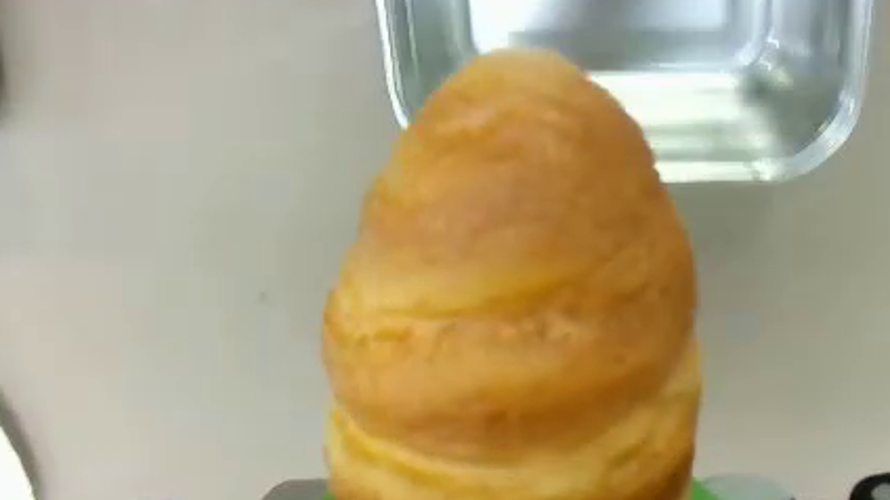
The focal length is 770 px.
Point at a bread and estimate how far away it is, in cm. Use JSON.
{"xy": [513, 358], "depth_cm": 8.7}
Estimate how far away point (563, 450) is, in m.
0.088
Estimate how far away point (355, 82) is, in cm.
23.7
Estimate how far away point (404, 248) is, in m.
0.094
